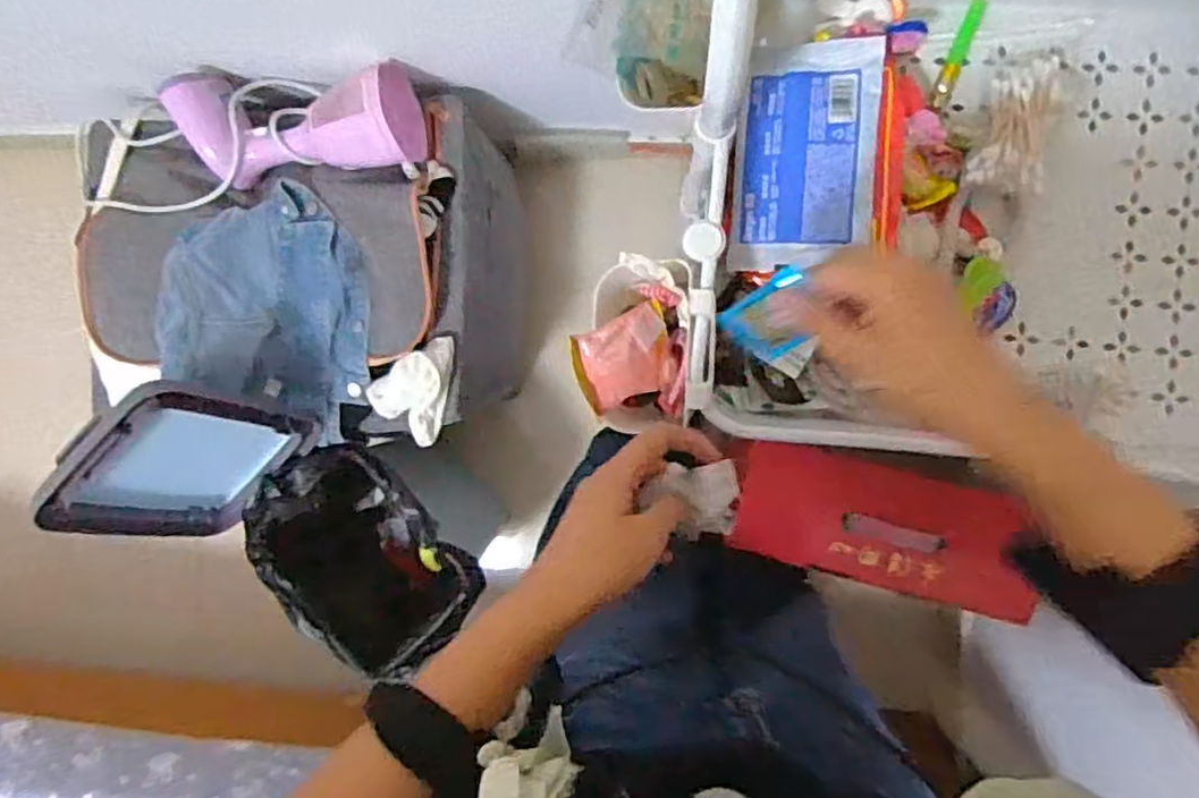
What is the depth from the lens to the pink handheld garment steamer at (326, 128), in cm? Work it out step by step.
Edges: (180, 134), (424, 118)
True size across the line of sight: about 28.5 cm
Size in the image = sqrt((424 - 180)^2 + (134 - 118)^2) = 245 px
Focal length: about 750 px
Distance from the camera = focal length * true size / size in the image = 750 * 28.5 / 245 = 87.2 cm
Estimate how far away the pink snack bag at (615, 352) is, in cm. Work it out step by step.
Edges: (576, 375), (671, 340)
True size across the line of sight: about 6.2 cm
Size in the image = sqrt((671 - 576)^2 + (375 - 340)^2) = 101 px
Distance from the camera = focal length * true size / size in the image = 750 * 6.2 / 101 = 46.0 cm
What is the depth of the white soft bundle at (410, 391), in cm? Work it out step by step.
Edges: (432, 339), (432, 446)
True size across the line of sight: about 12.8 cm
Size in the image = 446 - 339 = 107 px
Distance from the camera = focal length * true size / size in the image = 750 * 12.8 / 107 = 89.7 cm
